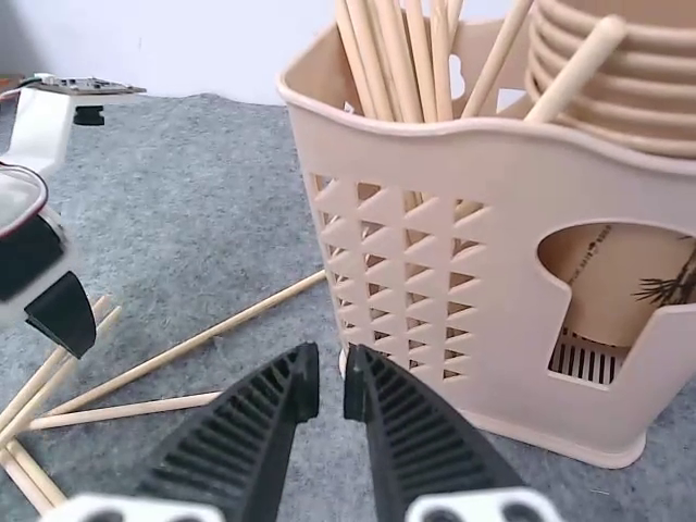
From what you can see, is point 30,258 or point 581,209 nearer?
point 581,209

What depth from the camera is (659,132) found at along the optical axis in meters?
0.11

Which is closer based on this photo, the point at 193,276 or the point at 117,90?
the point at 117,90

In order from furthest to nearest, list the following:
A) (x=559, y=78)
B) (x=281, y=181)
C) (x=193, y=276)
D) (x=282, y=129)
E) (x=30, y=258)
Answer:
(x=282, y=129) > (x=281, y=181) > (x=193, y=276) > (x=30, y=258) > (x=559, y=78)

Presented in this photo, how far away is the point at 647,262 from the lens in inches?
5.66

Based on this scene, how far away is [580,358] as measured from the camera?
18.8 centimetres

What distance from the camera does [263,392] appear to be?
0.11 metres

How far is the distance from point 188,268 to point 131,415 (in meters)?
0.11

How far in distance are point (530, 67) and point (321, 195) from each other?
0.07 metres

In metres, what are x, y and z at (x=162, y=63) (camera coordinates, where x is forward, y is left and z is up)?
(0.494, 0.196, 0.199)

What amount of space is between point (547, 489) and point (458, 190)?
0.15m

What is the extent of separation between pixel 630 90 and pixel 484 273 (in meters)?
0.07

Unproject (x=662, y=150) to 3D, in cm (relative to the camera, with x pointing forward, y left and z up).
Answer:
(11.2, -6.9, 2.5)

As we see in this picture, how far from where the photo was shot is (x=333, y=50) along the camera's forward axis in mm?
176

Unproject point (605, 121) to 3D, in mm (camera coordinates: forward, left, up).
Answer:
(116, -58, 33)

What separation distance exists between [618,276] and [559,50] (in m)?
0.07

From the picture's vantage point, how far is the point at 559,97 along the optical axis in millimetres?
114

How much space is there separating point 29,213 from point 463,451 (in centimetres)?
19.3

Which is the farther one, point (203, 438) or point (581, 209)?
point (581, 209)

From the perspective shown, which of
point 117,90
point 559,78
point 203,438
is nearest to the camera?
point 203,438

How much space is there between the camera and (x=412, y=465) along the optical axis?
0.286 feet

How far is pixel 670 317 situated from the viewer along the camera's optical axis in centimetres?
14.9

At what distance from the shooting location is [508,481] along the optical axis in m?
0.08
